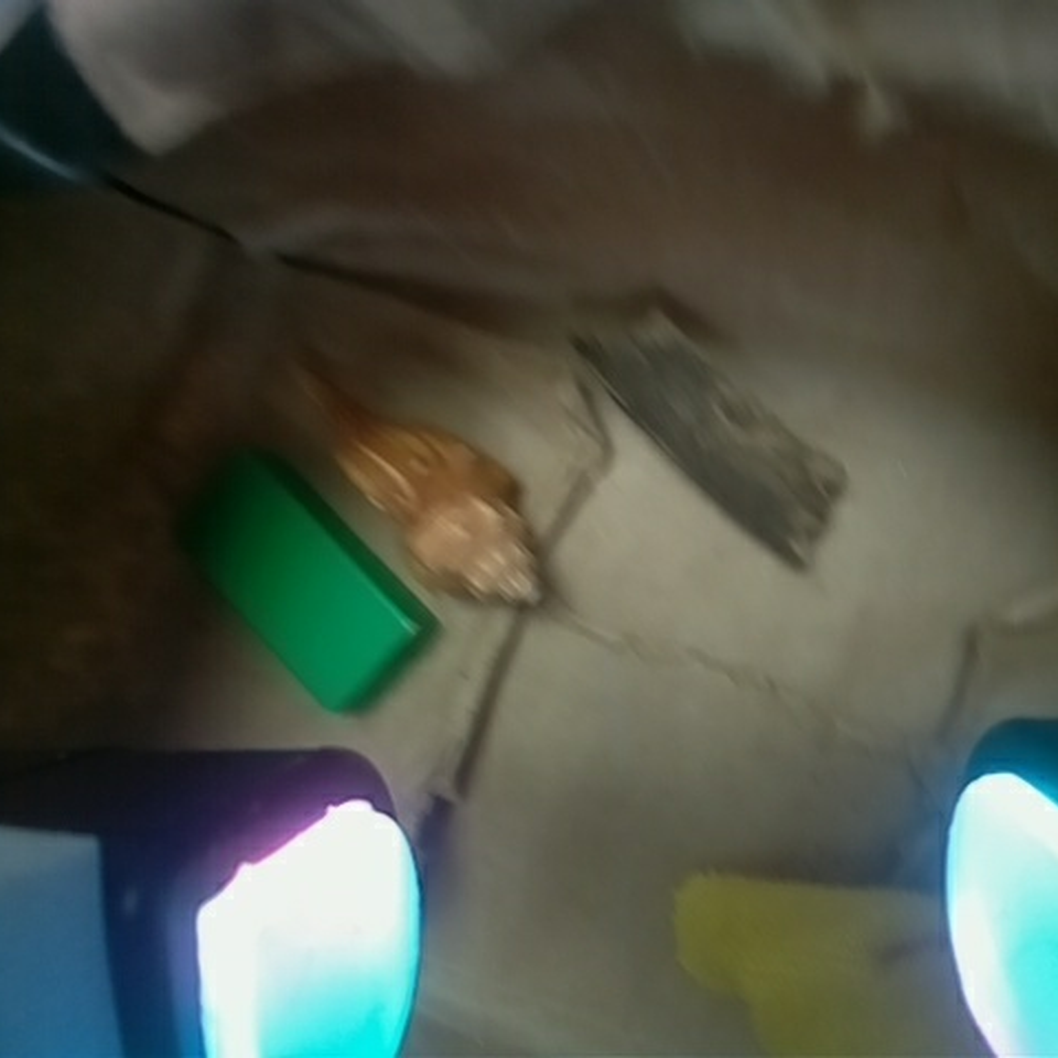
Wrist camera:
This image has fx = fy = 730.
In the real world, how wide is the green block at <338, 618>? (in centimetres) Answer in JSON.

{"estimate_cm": 3.1}

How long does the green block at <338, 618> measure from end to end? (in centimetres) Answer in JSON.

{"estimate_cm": 6.3}

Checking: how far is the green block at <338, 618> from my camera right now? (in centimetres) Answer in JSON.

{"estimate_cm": 16.3}

